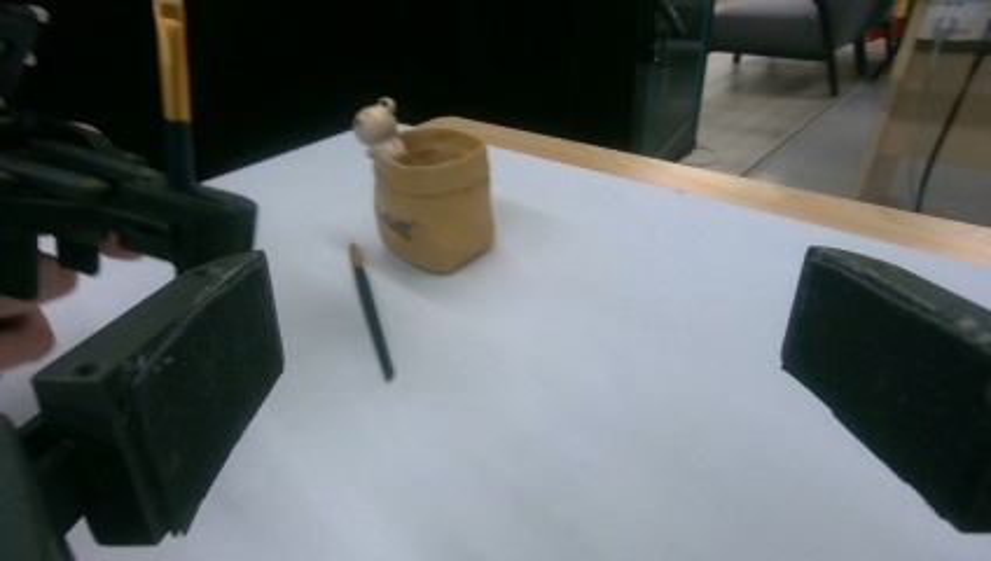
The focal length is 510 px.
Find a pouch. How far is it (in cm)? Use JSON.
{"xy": [433, 202], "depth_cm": 31.0}
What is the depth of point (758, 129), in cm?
250.6
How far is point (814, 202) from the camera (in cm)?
42.5
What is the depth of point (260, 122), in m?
1.042
